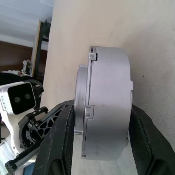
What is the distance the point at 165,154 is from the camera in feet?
0.204

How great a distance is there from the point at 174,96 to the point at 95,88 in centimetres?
5.9

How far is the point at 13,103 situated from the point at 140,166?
17.4 centimetres

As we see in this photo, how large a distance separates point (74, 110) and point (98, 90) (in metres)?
0.021

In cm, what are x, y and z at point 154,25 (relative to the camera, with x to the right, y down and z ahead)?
(5.8, -5.4, 12.5)

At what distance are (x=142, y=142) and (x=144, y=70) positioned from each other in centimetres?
7.5

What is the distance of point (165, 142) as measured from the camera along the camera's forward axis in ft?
0.218

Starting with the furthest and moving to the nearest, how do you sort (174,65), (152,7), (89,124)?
(152,7)
(174,65)
(89,124)

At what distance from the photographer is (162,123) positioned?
4.12 inches

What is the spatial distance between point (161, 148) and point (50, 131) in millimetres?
52

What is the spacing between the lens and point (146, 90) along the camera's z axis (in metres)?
0.122

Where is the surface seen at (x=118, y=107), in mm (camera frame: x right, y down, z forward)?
(17, 11, 79)

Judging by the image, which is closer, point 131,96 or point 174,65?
point 131,96

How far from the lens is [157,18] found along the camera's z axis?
4.87 inches

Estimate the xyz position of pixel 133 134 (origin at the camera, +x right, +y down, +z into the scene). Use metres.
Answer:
(0.026, 0.027, 0.081)

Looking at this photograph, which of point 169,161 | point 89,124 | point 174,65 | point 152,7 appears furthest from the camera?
point 152,7

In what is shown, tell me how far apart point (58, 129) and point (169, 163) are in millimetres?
51

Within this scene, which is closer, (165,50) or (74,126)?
(74,126)

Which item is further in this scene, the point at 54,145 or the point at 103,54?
the point at 103,54

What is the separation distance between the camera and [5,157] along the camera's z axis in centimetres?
22.7

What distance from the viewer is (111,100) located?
79 millimetres

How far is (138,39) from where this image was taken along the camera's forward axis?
14.1 centimetres

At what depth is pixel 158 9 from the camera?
0.124 meters
